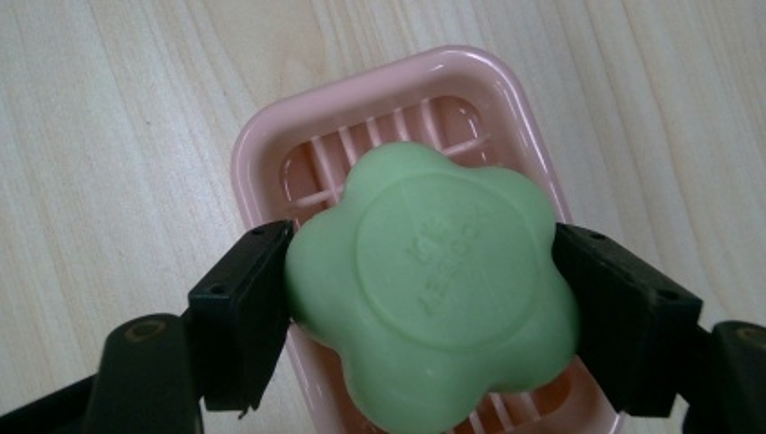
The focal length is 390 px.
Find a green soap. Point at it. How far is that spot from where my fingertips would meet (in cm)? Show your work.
Where the fingertips would meet: at (413, 239), depth ≈ 11.2 cm
Green soap: at (429, 293), depth ≈ 7.1 cm
Ahead = object depth − fingertip depth = 7.1 − 11.2 = -4.1 cm
Right of the fingertips ≈ 0.0 cm
Down from the fingertips ≈ 0.7 cm
Straight-line distance = √(ahead² + right² + down²) = √((-4.1)² + 0.0² + 0.7²) = 4.2 cm
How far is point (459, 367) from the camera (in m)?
0.070
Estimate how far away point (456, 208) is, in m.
0.075
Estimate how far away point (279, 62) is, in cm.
13.9
